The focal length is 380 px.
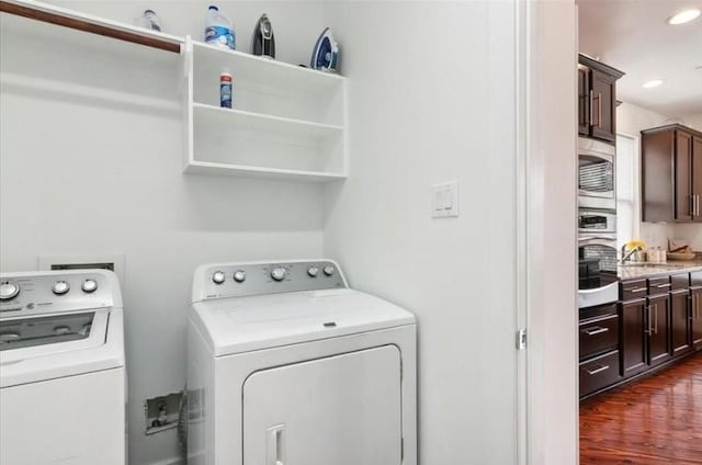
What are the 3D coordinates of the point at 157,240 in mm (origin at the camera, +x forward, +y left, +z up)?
(1674, 849, -36)

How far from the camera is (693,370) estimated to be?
128 inches

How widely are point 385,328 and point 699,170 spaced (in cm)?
481

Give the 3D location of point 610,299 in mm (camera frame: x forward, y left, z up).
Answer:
(2629, -1787, -465)

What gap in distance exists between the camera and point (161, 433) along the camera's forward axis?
1.66 m

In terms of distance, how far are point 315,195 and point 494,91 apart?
119cm

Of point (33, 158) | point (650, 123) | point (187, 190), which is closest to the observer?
point (33, 158)

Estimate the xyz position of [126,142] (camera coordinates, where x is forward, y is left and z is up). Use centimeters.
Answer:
(162, 95, 38)

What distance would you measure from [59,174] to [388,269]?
1.35 meters

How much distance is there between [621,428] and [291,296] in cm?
222

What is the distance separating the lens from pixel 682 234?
4.57 metres

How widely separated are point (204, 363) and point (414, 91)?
118 centimetres

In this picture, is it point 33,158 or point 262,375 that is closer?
point 262,375

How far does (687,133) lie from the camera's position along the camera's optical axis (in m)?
4.04

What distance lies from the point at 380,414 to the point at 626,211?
4.10 meters

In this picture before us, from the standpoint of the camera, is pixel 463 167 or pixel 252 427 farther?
pixel 463 167

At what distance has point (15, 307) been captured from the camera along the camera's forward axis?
120cm

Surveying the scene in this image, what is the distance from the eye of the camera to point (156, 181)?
5.49 ft

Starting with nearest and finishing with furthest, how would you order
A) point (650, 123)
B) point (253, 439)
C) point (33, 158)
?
point (253, 439) < point (33, 158) < point (650, 123)

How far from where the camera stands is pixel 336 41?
6.51ft

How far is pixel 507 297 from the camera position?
3.54 ft

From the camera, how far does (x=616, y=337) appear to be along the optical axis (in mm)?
2715
